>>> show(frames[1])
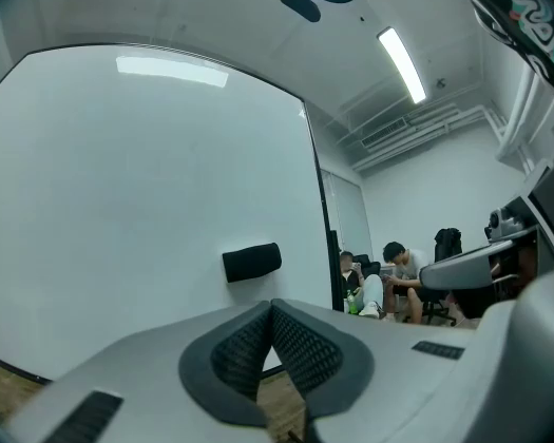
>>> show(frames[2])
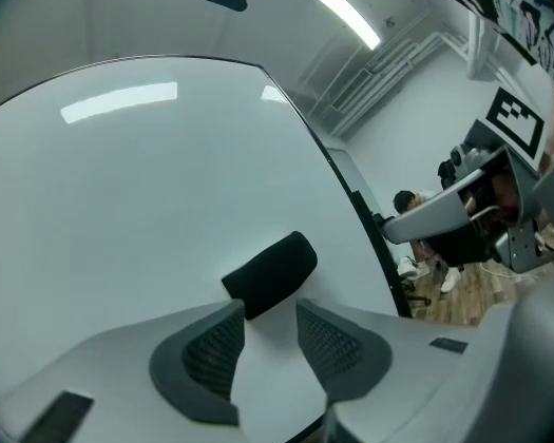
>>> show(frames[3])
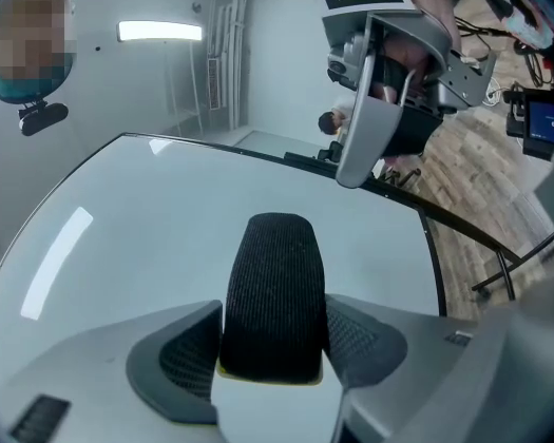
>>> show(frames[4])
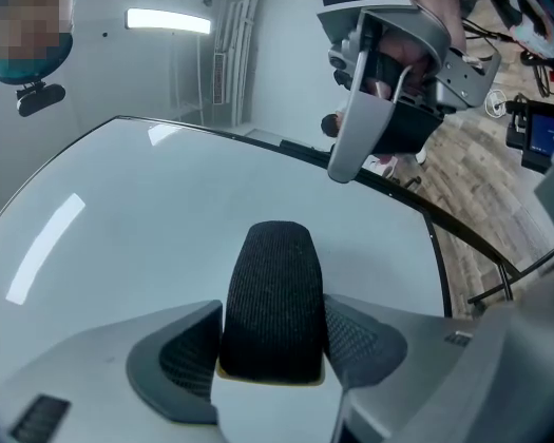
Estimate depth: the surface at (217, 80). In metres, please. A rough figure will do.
2.25
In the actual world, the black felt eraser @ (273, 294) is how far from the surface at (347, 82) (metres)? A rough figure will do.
2.65
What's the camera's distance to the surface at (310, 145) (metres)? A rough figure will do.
3.07
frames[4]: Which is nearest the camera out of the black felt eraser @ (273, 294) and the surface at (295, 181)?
black felt eraser @ (273, 294)
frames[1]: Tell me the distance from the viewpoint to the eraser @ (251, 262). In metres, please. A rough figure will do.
0.27
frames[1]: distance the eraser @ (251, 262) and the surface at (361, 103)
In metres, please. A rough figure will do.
3.45
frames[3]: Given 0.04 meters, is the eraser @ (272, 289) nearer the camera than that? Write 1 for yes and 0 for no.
0
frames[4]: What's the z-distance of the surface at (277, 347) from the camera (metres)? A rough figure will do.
0.07
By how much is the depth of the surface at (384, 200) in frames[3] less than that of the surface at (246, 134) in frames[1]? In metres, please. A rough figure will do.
0.08
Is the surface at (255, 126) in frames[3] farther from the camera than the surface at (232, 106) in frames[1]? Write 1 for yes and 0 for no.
1
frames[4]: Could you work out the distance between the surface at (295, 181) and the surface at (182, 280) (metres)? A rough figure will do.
0.19
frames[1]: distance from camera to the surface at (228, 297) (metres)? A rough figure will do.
0.26
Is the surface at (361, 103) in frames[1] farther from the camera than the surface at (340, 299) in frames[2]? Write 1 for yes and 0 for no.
1
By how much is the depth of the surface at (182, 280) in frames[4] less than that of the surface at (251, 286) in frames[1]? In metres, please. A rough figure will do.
0.17
